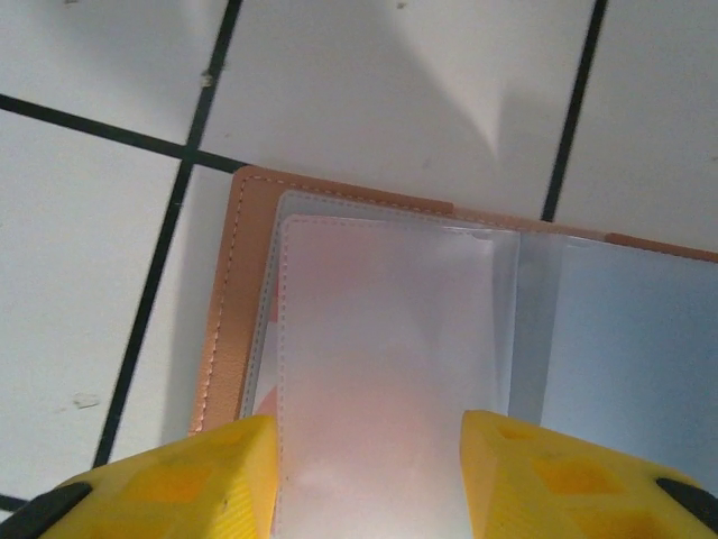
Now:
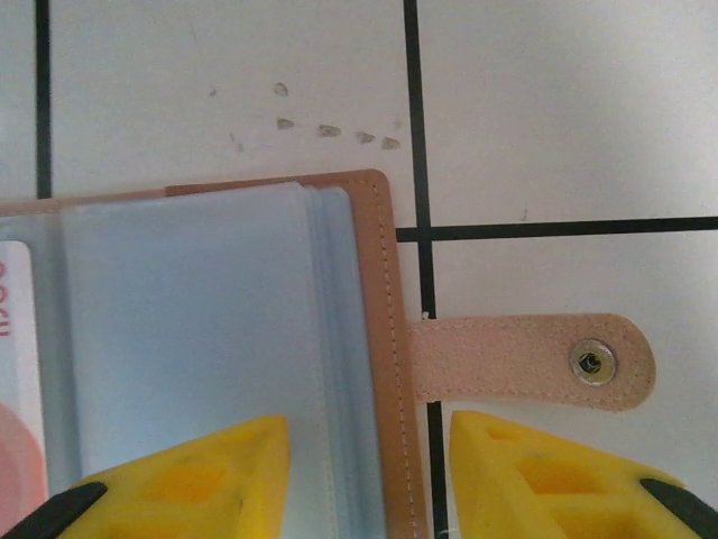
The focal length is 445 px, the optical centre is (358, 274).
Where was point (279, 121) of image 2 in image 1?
out of view
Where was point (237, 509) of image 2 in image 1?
on the gripper
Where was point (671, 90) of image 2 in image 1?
out of view
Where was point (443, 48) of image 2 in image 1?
out of view
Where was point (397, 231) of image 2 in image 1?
out of view
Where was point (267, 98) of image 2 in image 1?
out of view
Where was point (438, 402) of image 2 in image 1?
out of view
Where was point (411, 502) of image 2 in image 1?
out of view
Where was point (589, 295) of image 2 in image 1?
out of view
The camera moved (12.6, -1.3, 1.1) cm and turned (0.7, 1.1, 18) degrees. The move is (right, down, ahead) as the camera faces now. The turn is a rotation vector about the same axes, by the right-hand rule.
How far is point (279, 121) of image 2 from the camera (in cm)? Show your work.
In image 1: out of view, so can't triangulate
Estimated depth ≈ 12.0 cm
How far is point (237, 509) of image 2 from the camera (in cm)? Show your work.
In image 1: it moves with the camera, so can't triangulate
Estimated depth ≈ 6.0 cm
